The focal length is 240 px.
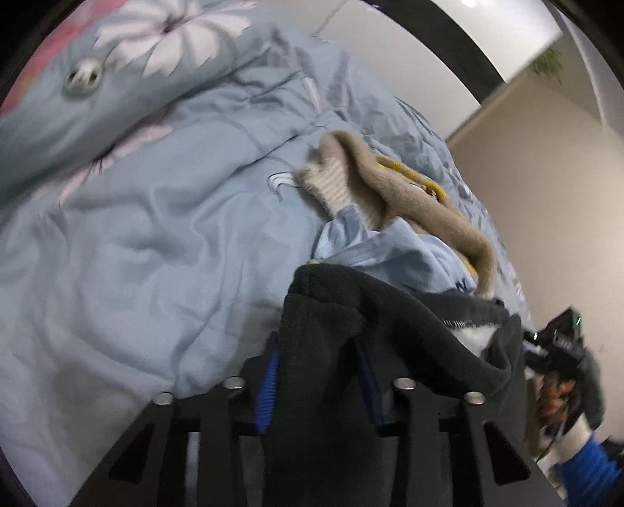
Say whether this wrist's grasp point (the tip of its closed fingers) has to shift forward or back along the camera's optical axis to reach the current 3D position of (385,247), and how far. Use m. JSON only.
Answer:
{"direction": "forward", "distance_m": 0.032}

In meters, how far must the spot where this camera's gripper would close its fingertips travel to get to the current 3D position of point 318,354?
0.026

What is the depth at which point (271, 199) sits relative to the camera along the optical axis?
0.209 metres

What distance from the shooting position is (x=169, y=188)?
0.124 metres

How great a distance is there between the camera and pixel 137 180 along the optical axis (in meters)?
0.110

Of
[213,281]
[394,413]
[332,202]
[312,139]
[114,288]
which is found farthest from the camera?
[312,139]

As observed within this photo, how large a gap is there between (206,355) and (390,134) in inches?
22.02

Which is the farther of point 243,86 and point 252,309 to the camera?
point 243,86

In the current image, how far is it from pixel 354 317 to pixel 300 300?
0.029 m

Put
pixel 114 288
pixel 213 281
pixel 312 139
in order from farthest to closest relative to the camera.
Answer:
pixel 312 139, pixel 213 281, pixel 114 288

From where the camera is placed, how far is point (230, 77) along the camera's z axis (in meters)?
0.216

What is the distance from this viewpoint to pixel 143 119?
0.143m

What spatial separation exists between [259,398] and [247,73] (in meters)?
0.363

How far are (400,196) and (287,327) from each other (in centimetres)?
20.0

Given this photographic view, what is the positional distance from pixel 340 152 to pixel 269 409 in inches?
11.08

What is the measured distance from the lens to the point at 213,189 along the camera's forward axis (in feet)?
0.559

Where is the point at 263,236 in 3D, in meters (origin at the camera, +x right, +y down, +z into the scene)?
(-0.042, -0.030, 0.190)

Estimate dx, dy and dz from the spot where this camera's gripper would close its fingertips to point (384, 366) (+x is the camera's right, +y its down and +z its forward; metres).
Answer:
(0.028, 0.002, -0.043)

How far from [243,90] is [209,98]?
68 millimetres

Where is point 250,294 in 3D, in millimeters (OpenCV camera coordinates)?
(-46, 15, 166)

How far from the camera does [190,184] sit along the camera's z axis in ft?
0.460

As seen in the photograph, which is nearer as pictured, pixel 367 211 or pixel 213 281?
pixel 213 281

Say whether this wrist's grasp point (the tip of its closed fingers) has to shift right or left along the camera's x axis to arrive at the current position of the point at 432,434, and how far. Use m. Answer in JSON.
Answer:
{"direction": "right", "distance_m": 0.033}

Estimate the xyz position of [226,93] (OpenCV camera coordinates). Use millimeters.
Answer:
(-111, -223, 221)

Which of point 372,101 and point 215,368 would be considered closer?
point 215,368

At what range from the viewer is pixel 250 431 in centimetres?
6.2

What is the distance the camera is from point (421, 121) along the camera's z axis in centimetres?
63.3
